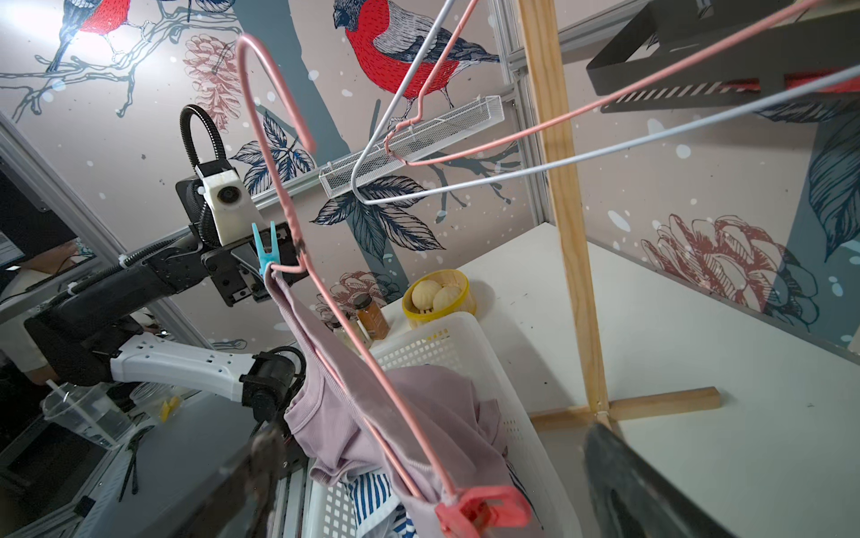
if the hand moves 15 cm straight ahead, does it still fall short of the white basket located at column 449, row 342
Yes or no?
yes
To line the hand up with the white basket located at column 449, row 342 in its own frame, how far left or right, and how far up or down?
2.9 cm to the right; 26.0 cm down
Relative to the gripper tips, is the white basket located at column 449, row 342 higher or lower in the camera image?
higher
